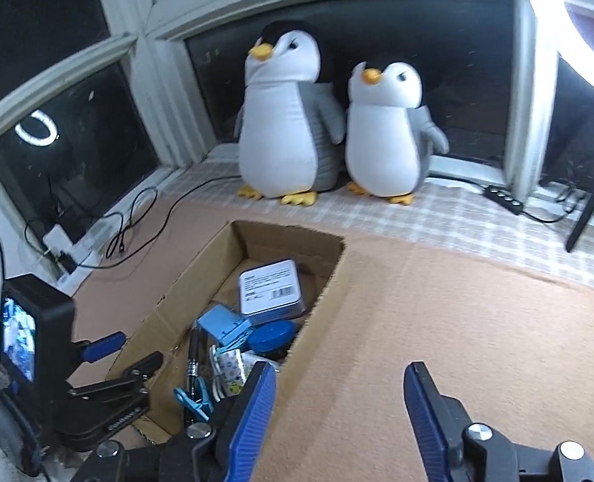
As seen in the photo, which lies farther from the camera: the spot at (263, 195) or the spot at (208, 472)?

the spot at (263, 195)

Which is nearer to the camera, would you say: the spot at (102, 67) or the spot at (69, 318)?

the spot at (69, 318)

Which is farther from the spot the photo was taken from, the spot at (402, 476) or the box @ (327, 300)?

the box @ (327, 300)

